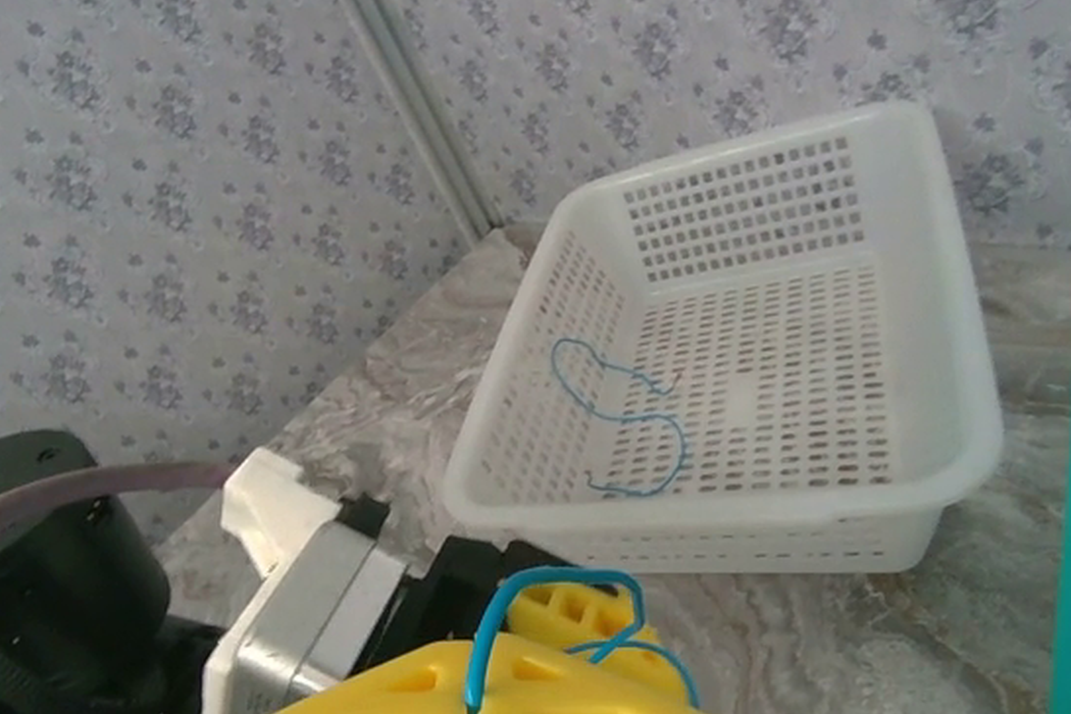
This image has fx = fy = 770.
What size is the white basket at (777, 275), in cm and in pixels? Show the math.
True span ≈ 26.7 cm
Edge pixels: (461, 434), (981, 315)
Span in the image = √((981 - 461)² + (434 - 315)²) = 533 px
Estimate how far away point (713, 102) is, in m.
0.62
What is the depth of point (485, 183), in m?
0.91
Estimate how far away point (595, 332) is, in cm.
58.5
